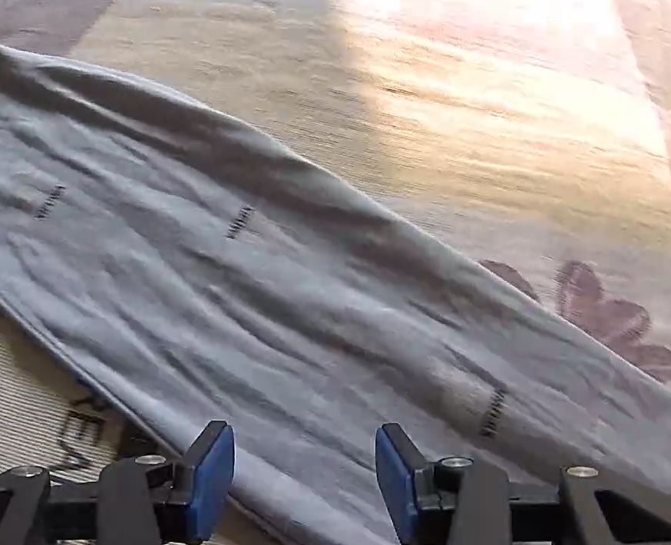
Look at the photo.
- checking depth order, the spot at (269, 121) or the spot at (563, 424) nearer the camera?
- the spot at (563, 424)
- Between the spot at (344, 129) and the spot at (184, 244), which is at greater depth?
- the spot at (344, 129)
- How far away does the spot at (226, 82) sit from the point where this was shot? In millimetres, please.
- 278 millimeters
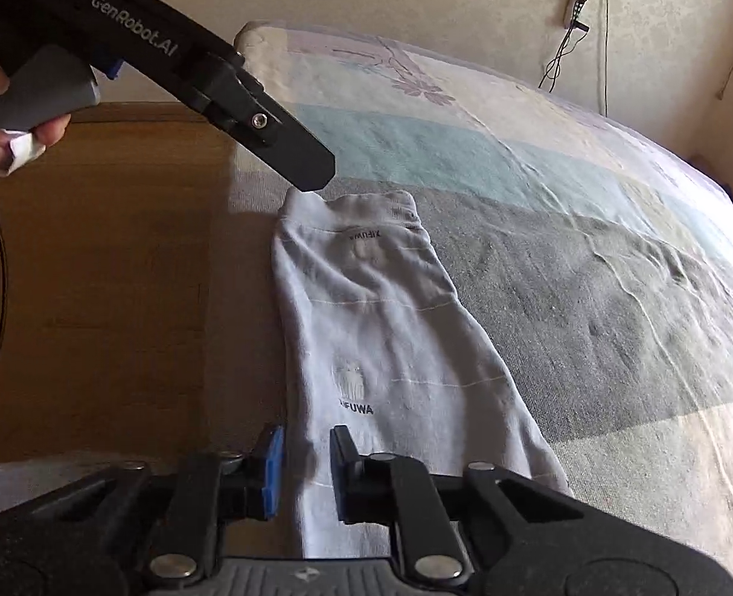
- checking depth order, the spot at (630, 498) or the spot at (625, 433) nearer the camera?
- the spot at (630, 498)
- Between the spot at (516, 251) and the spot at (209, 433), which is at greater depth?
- the spot at (516, 251)
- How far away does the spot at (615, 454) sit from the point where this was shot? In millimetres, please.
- 216 millimeters
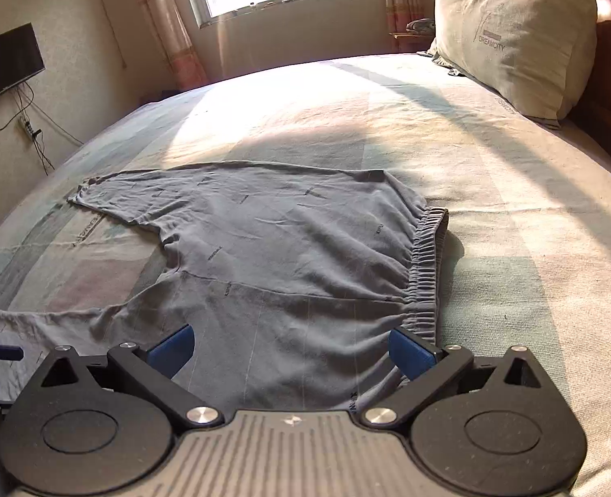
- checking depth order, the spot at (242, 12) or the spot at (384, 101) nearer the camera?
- the spot at (384, 101)
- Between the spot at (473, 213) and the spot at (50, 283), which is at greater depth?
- the spot at (50, 283)
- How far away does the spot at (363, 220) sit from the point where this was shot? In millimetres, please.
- 293 millimeters
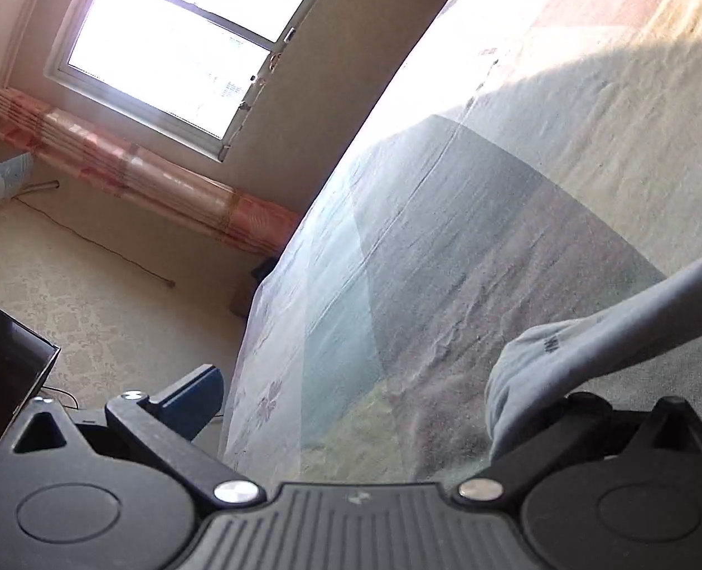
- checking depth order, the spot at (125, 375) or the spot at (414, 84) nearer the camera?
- the spot at (414, 84)
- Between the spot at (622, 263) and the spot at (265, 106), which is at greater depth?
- the spot at (265, 106)
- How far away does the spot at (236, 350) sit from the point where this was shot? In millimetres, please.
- 2159 millimeters
